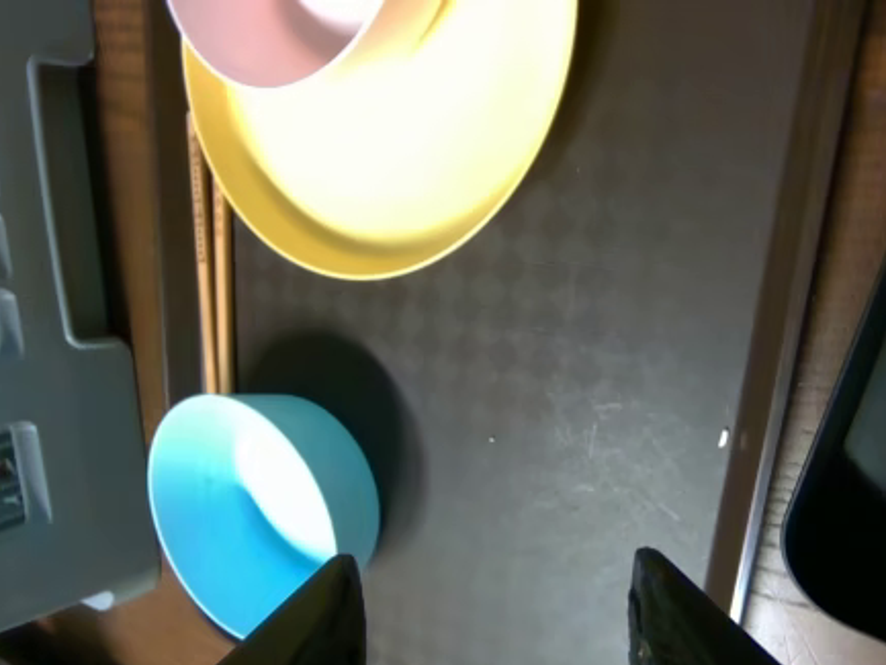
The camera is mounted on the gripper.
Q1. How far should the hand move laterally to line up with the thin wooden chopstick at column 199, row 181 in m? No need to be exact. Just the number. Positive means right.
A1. -0.14

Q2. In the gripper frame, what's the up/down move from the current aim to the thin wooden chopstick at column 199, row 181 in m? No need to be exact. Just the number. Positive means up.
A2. 0.02

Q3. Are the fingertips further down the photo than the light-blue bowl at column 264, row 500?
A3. yes

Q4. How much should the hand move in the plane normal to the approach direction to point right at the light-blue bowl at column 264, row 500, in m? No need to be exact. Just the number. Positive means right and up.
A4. [-0.12, -0.14]

